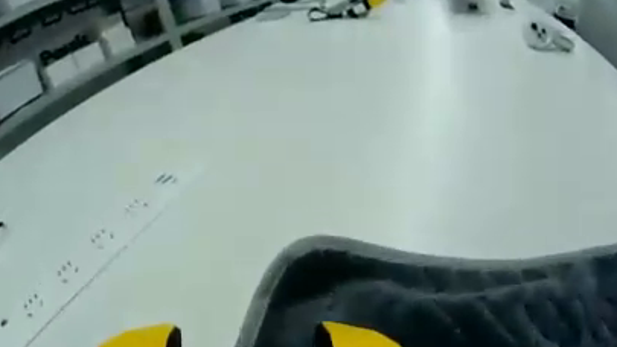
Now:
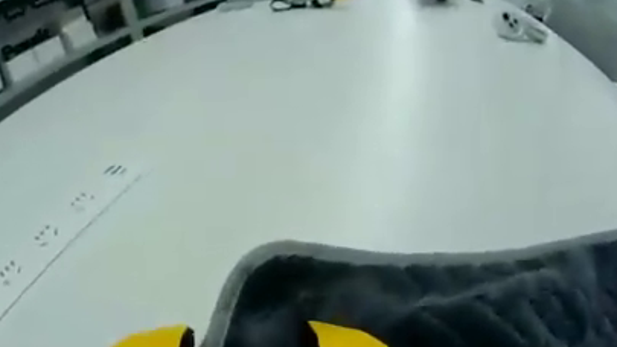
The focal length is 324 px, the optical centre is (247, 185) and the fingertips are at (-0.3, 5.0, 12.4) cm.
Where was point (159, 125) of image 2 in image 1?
[203, 136]
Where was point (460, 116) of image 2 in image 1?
[485, 129]
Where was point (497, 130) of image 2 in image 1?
[519, 142]
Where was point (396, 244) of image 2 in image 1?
[423, 246]
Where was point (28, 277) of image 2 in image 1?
[85, 276]
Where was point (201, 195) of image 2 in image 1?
[246, 203]
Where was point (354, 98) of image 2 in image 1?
[386, 111]
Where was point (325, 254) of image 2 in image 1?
[357, 250]
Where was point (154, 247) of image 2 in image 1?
[204, 250]
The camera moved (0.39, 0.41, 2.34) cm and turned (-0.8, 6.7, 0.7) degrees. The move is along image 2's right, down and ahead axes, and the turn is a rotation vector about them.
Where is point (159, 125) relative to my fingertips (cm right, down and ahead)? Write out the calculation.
In image 1: (203, 136)
Lens distortion: small
Without the rotation = (203, 136) rotated by (0.8, -6.7, -0.7) degrees = (163, 131)
Shift in y = 131 − 125 = 6 px, too small to triangulate
Depth ≈ 32.6 cm
Right of the camera ≈ -9.2 cm
Down from the camera ≈ -6.3 cm
Offset = (right, down, depth) − fingertips = (-9.2, -6.3, 32.6) − (-0.3, 5.0, 12.4) = (-8.9, -11.3, 20.2) cm
Would the fingertips close on that exact spot? no
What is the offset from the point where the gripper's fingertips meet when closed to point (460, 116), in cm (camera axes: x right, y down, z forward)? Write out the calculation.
In image 1: (485, 129)
Lens distortion: too large to triangulate
Depth ≈ 23.2 cm
Right of the camera ≈ 18.5 cm
Down from the camera ≈ -6.0 cm
Offset = (right, down, depth) − fingertips = (18.5, -6.0, 23.2) − (-0.3, 5.0, 12.4) = (18.8, -11.0, 10.8) cm
Would the fingertips close on that exact spot? no
